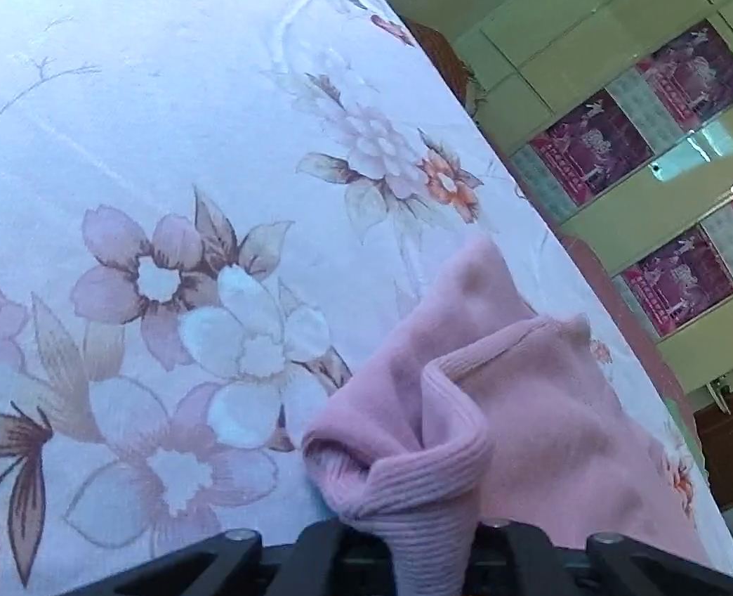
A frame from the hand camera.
Report the point-to-point distance between point [277, 410] and point [457, 2]. I need it in m. Number only.
Answer:
2.052
Please give distance of point [476, 321] from point [665, 109]. I need it in m. Number only.
Answer:
2.255
Guess how far point [277, 410] is from the lens. I need it in m. Number only.
Answer:
0.138
Tell me how far into the scene point [665, 109] sits, measured from the camera. I need it in m. Number only.
Answer:
1.910
